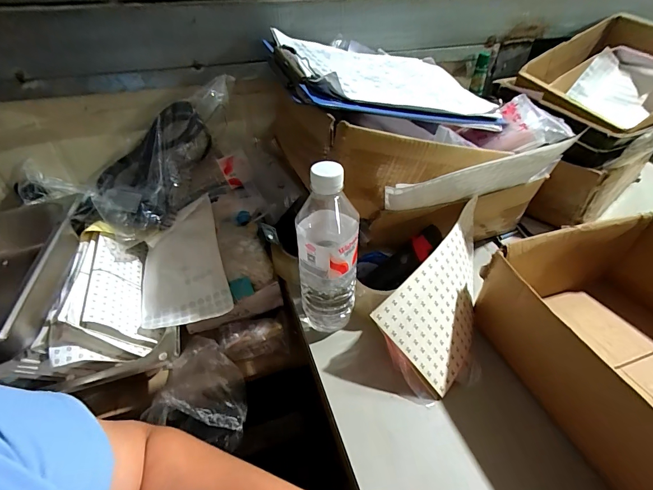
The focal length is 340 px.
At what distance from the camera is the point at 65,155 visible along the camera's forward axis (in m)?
0.56

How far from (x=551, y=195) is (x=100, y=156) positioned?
76.1 cm

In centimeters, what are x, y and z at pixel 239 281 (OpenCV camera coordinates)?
(-12.7, 5.3, 50.2)

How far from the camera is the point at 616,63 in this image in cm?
67.2

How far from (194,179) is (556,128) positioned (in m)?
0.54

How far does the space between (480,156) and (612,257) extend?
0.25m

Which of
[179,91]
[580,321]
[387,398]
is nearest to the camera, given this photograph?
[387,398]

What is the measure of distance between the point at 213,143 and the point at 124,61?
162mm

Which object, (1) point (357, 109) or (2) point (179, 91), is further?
(2) point (179, 91)

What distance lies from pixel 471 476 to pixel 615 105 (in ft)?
2.42

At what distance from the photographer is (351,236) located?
1.200ft

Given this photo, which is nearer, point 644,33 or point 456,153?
point 456,153

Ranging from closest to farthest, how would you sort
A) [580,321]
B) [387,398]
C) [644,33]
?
[387,398], [580,321], [644,33]

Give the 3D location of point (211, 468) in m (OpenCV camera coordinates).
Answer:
(-0.101, 0.197, 0.302)

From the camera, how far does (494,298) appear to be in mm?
407

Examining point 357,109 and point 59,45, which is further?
point 59,45

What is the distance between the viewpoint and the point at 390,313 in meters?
0.38

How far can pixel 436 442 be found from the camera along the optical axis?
0.35 meters

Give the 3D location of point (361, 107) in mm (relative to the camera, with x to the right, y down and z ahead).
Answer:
(40, -156, 394)

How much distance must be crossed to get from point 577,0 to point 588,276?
518 mm

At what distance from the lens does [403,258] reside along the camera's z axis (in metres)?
0.47

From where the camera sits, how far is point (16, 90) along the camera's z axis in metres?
0.49

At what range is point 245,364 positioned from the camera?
1.621ft
